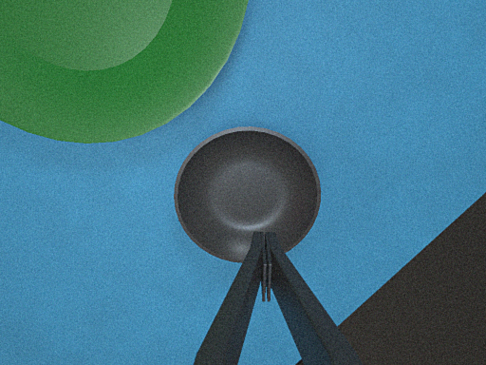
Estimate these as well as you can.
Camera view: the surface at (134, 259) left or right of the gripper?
left

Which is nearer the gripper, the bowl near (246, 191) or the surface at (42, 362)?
bowl near (246, 191)

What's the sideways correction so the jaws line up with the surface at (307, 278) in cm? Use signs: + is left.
-5.0

